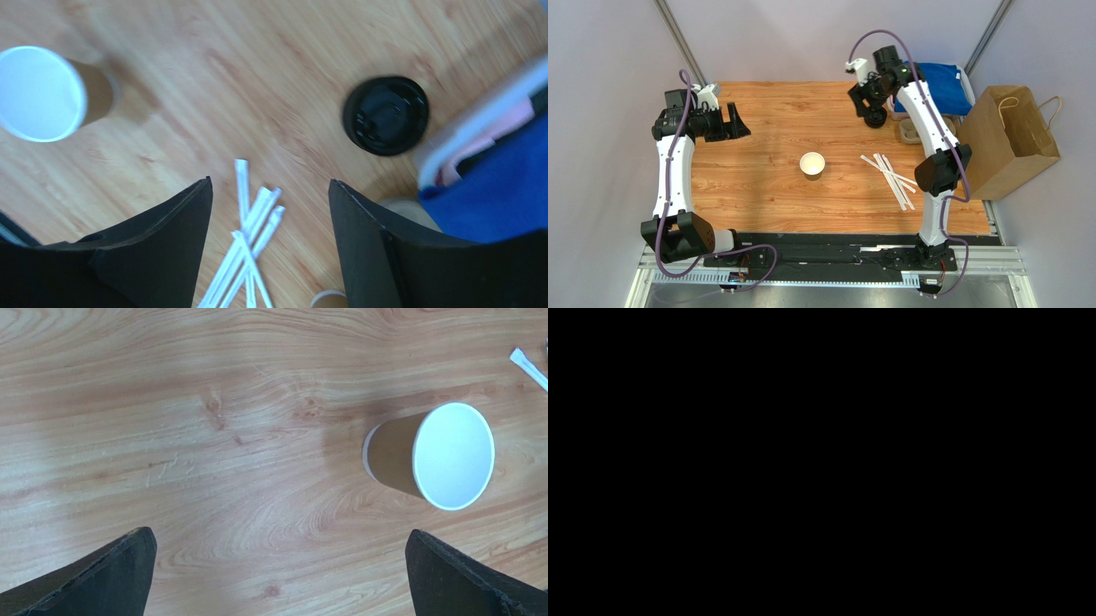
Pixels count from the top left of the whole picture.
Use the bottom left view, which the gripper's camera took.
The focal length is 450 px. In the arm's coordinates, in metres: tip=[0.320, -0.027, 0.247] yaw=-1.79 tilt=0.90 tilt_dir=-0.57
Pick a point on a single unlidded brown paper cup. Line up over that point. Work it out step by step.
Single unlidded brown paper cup: pixel (434, 454)
Going straight down, the gripper lands at: (168, 494)
Gap right in the image ≈ 0.201 m
Gap up in the image ≈ 0.033 m
Image right, in the arm's axes = (cos(yaw), sin(yaw)) = (cos(-1.79), sin(-1.79)) = (-0.217, -0.976)
Image up, in the arm's axes = (-sin(yaw), cos(yaw)) = (0.976, -0.217)
Move = gap right * image right + gap up * image up = 0.201 * (-0.217, -0.976) + 0.033 * (0.976, -0.217) = (-0.011, -0.203) m
Target = tip + move = (0.320, -0.027) + (-0.011, -0.203) = (0.309, -0.230) m
Distance to move = sqrt((-0.011)^2 + (-0.203)^2) = 0.203 m
Already lined up (within 0.02 m)? 0.203 >= 0.02, so no
